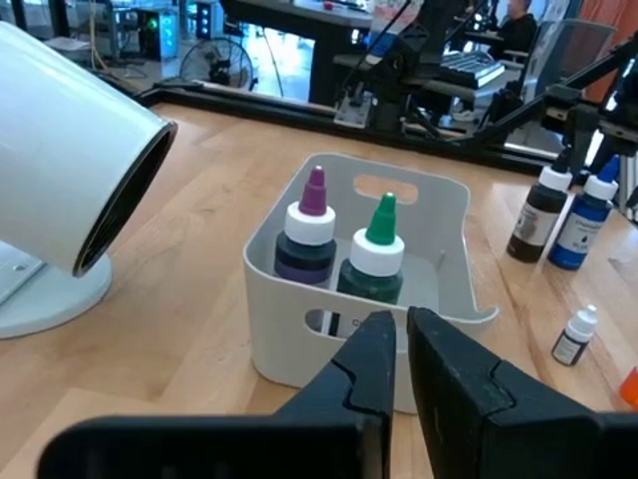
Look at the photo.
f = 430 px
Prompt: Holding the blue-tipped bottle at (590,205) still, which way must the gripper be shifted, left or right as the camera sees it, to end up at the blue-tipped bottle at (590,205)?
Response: right

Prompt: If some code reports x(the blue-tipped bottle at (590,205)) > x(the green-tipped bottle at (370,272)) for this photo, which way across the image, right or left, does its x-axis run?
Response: right

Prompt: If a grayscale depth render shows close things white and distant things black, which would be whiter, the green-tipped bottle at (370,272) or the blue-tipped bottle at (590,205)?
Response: the green-tipped bottle

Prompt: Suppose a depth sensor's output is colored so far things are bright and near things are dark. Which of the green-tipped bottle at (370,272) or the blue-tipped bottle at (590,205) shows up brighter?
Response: the blue-tipped bottle

